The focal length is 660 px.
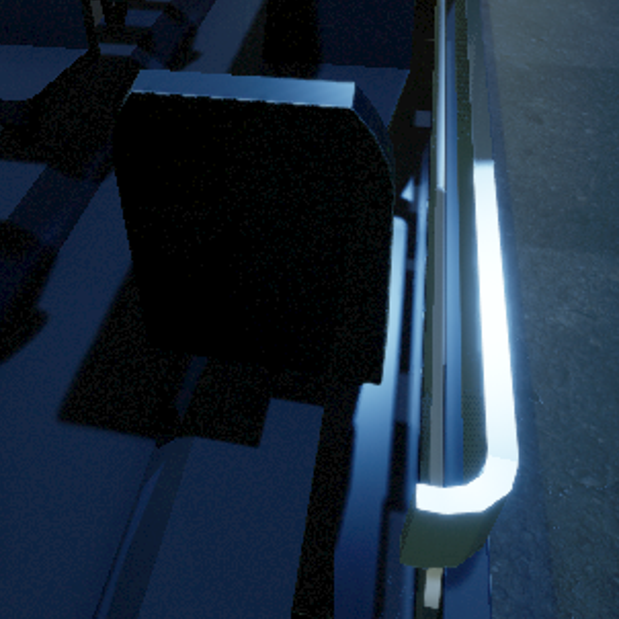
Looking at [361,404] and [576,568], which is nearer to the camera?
[361,404]

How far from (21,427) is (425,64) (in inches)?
246

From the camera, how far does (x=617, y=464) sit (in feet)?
21.9

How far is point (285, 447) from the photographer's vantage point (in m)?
1.62

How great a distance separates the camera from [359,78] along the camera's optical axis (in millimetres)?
2240

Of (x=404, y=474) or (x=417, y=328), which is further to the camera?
(x=417, y=328)

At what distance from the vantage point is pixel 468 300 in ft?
5.76

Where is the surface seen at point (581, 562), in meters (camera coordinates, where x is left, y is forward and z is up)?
(-2.21, 6.02, -2.09)

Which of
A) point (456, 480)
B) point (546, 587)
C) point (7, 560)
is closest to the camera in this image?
point (7, 560)

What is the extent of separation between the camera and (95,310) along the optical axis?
2.11 m

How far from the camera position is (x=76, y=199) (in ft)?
8.04

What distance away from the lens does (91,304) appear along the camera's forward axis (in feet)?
6.98

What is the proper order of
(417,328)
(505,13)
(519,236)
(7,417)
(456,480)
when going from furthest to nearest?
1. (505,13)
2. (519,236)
3. (417,328)
4. (456,480)
5. (7,417)

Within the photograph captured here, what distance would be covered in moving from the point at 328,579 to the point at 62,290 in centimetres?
170

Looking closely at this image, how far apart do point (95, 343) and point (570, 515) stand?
545 cm

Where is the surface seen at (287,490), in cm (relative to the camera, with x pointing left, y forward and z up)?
(6, 155, -41)

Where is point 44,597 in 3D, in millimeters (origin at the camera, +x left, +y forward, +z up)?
(624, 1504, -665)

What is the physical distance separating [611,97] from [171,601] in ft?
39.4

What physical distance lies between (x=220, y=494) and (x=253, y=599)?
239mm

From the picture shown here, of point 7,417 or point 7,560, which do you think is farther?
point 7,417

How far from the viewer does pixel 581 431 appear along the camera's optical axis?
690 centimetres

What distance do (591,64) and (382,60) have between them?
37.7ft

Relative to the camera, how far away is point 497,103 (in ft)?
36.6
